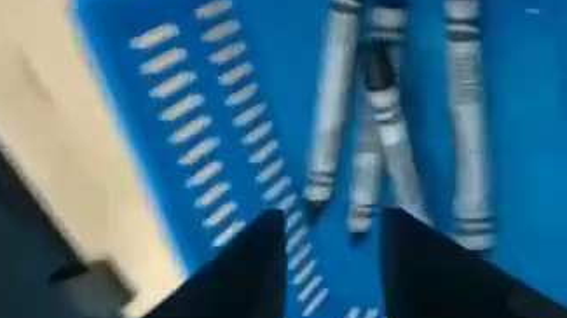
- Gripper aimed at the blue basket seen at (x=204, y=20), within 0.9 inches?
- No.
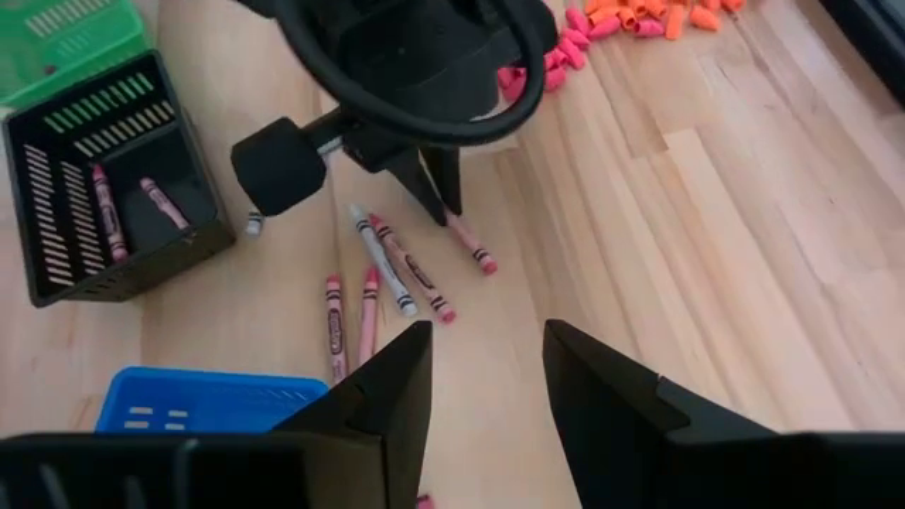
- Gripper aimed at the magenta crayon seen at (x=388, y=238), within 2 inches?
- No.
